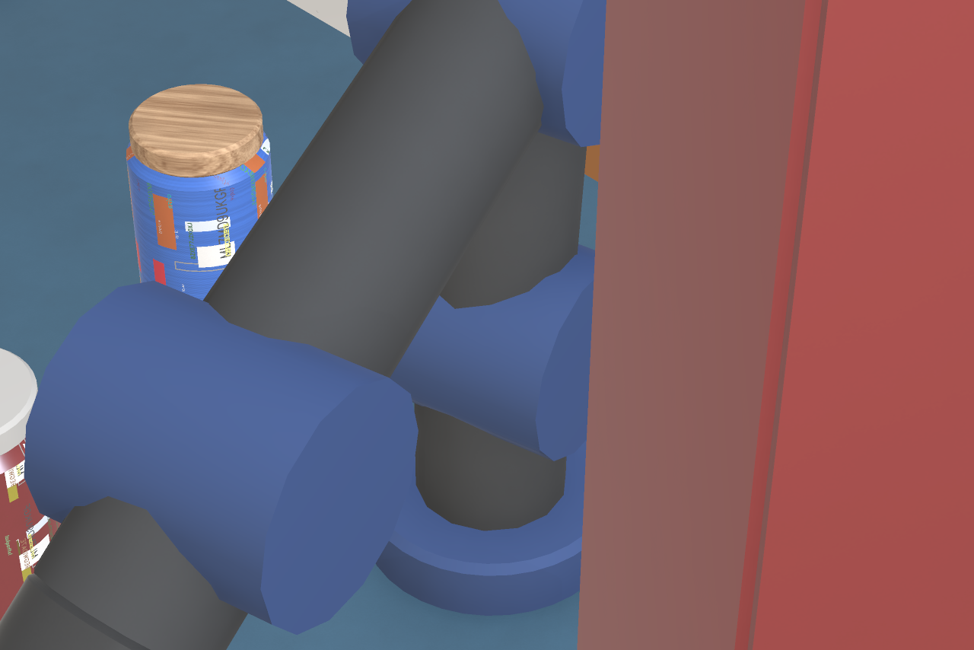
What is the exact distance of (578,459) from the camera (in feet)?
3.659

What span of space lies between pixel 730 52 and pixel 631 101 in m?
0.186

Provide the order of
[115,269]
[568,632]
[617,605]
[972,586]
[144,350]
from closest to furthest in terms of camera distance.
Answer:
[972,586], [144,350], [617,605], [568,632], [115,269]

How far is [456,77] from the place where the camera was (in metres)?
0.874

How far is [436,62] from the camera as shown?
34.51 inches

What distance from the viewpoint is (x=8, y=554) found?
0.998m

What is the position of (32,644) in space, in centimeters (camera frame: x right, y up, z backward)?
(-15.7, -11.0, -77.1)

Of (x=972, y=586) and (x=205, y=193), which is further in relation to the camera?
(x=205, y=193)

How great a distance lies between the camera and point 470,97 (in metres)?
0.872

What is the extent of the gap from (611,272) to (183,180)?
38.4cm

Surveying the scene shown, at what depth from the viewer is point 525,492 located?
106.5 cm

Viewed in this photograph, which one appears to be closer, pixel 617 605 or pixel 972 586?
pixel 972 586

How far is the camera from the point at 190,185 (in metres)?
1.134

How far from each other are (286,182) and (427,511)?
27.0cm

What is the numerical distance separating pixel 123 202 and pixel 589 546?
0.519 m

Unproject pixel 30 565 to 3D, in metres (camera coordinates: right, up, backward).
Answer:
(-0.207, -0.109, -1.011)

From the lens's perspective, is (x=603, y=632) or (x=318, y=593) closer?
(x=318, y=593)

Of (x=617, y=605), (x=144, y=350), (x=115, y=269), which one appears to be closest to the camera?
(x=144, y=350)

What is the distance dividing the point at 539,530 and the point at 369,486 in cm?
28.5

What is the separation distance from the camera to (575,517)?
1082mm

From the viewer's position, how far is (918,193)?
19.32 inches

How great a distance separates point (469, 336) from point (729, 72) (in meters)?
0.450

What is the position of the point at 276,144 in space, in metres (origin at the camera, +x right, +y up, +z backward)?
(-0.132, 0.113, -1.395)
